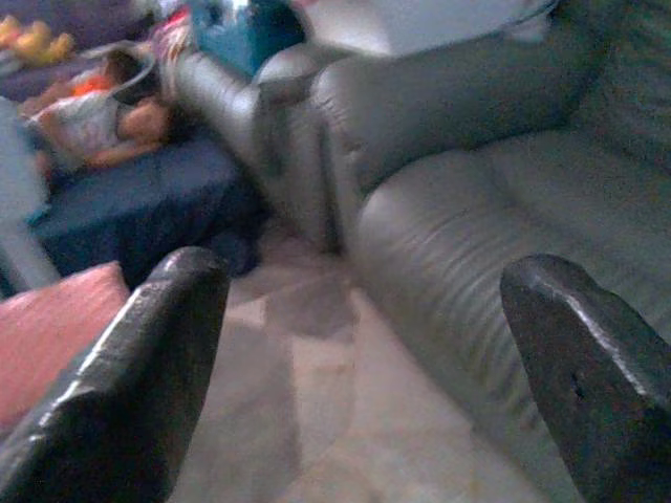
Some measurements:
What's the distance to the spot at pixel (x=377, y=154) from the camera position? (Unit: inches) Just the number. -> 26.9
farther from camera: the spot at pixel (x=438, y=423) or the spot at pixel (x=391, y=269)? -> spot at pixel (x=438, y=423)
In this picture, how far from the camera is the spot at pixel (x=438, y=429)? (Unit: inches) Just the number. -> 32.9
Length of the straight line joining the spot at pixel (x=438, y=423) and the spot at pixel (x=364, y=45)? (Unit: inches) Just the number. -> 29.3
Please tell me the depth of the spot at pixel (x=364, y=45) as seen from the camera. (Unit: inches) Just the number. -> 31.6
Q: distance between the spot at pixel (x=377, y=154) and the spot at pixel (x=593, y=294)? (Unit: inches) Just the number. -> 24.8
